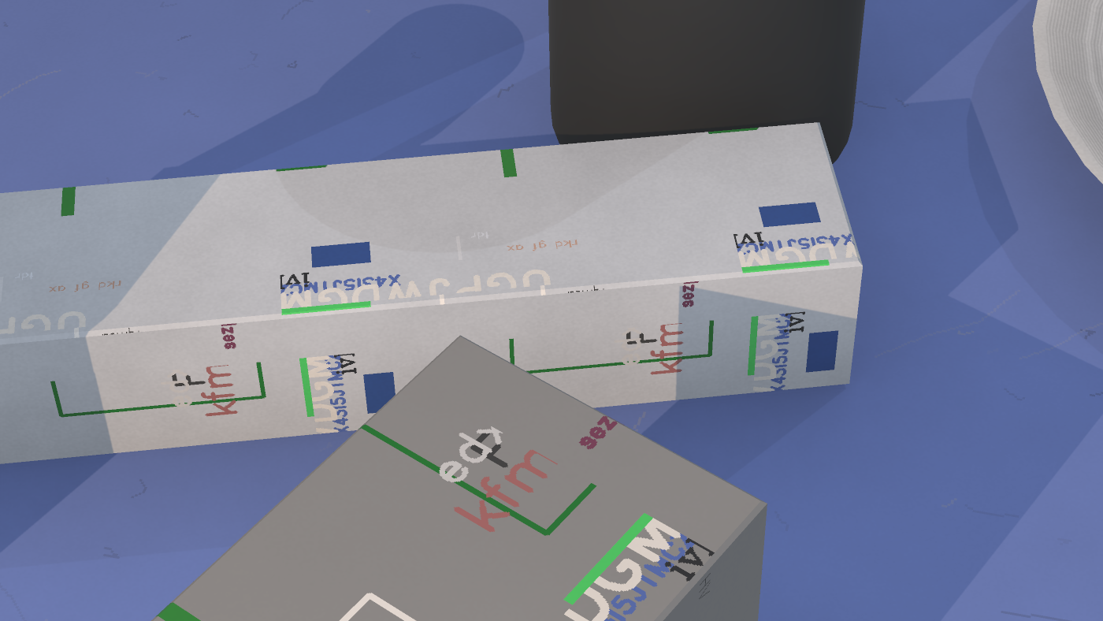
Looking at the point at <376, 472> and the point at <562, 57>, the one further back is the point at <562, 57>.
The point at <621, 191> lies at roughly 47.0 centimeters from the camera.
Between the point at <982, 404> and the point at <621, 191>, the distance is 8.9 centimeters.
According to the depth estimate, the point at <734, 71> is 49.0 centimeters from the camera.
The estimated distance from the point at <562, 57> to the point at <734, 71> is 4.5 centimeters.
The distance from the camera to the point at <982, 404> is 47.5 centimeters.
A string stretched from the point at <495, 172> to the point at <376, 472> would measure 11.9 centimeters.
